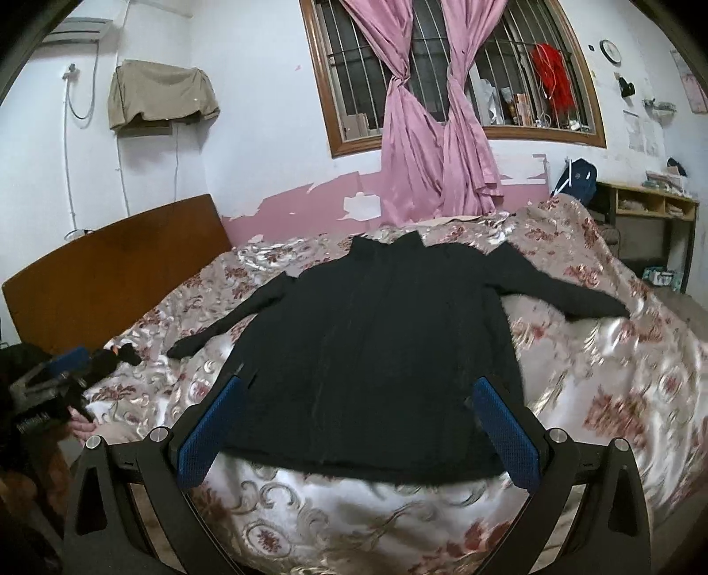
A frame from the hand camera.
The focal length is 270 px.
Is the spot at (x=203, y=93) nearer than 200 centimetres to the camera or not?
Yes.
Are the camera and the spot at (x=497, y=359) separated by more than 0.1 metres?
Yes.
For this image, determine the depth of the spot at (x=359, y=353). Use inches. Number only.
15.9
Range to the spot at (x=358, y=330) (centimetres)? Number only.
46.1
